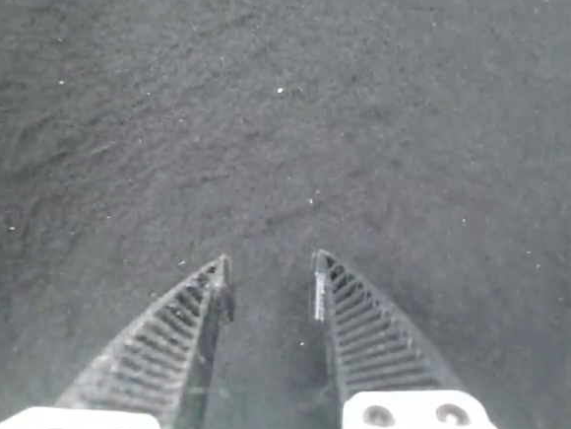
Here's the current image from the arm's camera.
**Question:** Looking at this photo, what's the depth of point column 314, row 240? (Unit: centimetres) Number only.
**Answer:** 16.2

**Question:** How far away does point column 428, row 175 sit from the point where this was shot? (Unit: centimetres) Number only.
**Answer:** 17.2

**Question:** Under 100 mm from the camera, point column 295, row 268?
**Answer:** No.

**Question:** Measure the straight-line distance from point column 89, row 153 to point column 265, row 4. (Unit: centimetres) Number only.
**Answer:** 9.1

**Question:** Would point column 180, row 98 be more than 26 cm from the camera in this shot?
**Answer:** No.

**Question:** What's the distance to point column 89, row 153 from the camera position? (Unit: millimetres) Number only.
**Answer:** 161

